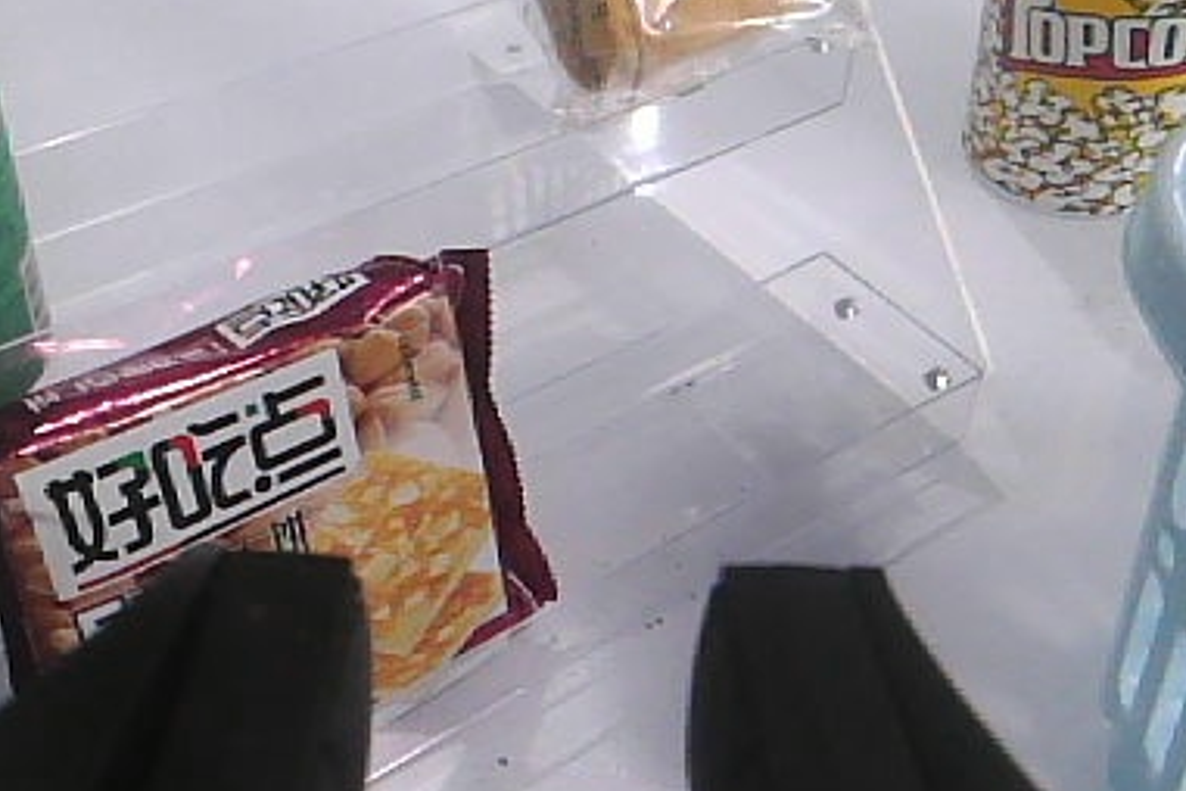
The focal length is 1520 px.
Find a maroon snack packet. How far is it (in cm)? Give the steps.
Pixel: (325, 418)
Edges: (1, 616), (506, 436)
Size in the image = √((506 − 1)² + (616 − 436)²) = 536 px
Real size ≈ 13.5 cm
Distance from the camera = focal length × real size ÷ size in the image = 1520 × 13.5 ÷ 536 = 38.3 cm
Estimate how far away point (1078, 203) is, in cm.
61.9
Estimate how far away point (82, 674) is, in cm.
9.4
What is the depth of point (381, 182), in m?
0.630
